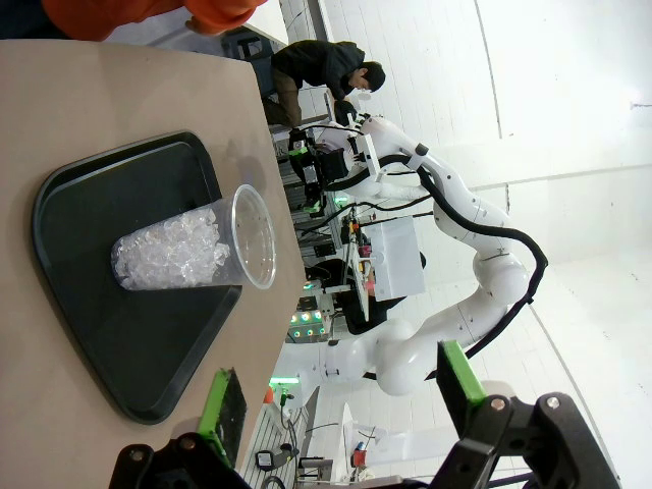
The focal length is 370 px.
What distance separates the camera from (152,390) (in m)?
0.351

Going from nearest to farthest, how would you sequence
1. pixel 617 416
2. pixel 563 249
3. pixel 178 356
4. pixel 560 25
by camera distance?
pixel 178 356, pixel 617 416, pixel 560 25, pixel 563 249

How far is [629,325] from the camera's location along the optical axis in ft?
9.328

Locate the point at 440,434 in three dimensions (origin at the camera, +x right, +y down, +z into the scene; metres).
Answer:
(0.351, 0.559, 1.090)

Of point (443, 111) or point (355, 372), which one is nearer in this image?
point (355, 372)

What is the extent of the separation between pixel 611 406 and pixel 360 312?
2338mm

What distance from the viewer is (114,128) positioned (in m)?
0.330

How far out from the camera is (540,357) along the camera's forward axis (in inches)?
120.46

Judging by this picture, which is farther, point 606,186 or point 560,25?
point 606,186

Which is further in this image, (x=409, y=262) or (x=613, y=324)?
(x=613, y=324)

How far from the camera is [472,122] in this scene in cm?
362.1

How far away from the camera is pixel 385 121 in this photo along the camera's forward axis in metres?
0.769

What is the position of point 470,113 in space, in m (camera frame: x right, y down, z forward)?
(1.477, -1.643, 3.576)

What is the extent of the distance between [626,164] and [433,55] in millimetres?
2719

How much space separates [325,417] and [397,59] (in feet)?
11.990

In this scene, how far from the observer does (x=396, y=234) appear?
2772 millimetres

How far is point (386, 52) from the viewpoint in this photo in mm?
3427

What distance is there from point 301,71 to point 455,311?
2.110 metres

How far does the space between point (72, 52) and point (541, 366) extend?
3.663m

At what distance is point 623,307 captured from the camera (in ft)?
10.120

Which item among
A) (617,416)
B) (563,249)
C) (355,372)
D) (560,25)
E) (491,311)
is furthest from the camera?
(563,249)

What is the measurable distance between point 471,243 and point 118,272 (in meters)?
0.700

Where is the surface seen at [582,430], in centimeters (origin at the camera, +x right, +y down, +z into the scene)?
(7.0, 4.6, 7.9)
